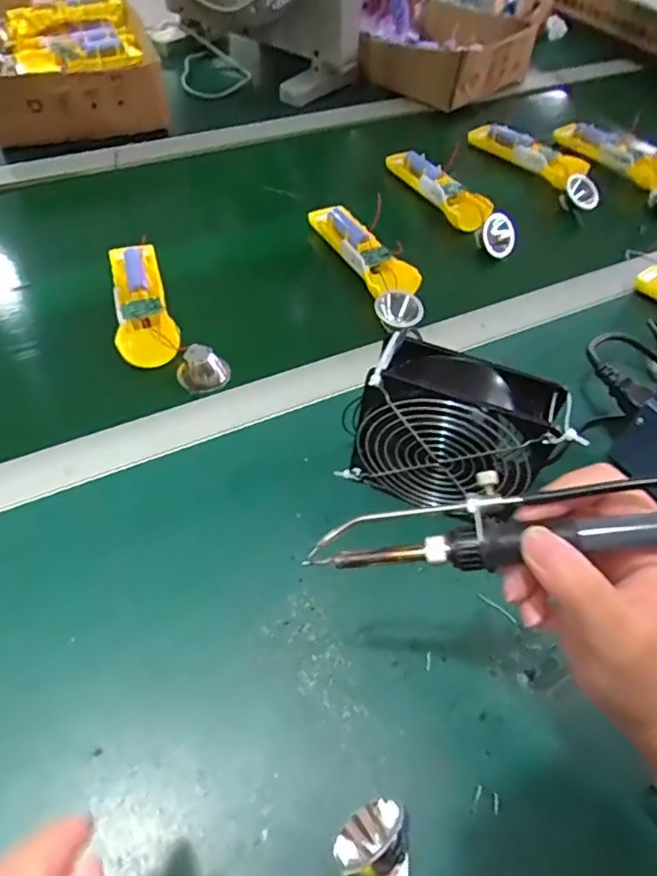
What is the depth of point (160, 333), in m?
0.518
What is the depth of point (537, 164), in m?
0.735
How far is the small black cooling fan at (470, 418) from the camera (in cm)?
40.0
